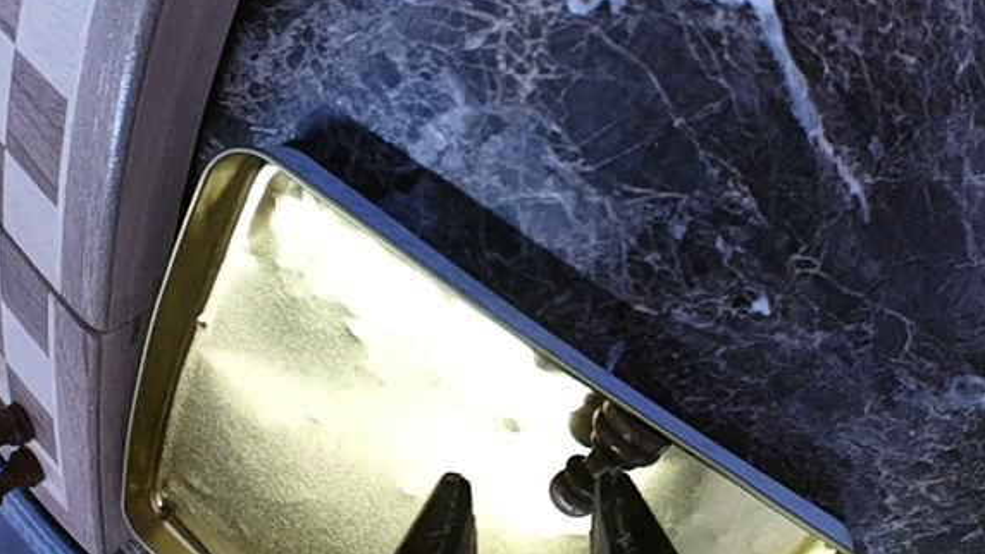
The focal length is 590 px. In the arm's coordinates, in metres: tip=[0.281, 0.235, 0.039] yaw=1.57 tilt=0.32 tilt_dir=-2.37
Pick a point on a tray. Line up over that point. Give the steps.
Tray: at (328, 369)
Going straight down, the gripper lands at: (563, 418)
Error right in the picture ≈ -0.056 m
Error up in the picture ≈ 0.004 m
Picture right, in the arm's axes = (cos(yaw), sin(yaw)) = (cos(1.57), sin(1.57)) = (0.001, 1.000)
Picture up, in the arm's axes = (-sin(yaw), cos(yaw)) = (-1.000, 0.001)
Move = error right × picture right + error up × picture up = -0.056 × (0.001, 1.000) + 0.004 × (-1.000, 0.001) = (-0.004, -0.056) m
Goal = tip + move = (0.281, 0.235) + (-0.004, -0.056) = (0.277, 0.179) m
Distance to move = √((-0.004)² + (-0.056)²) = 0.056 m
Lined up before the move (within 0.02 m)? 0.056 ≥ 0.02, so no
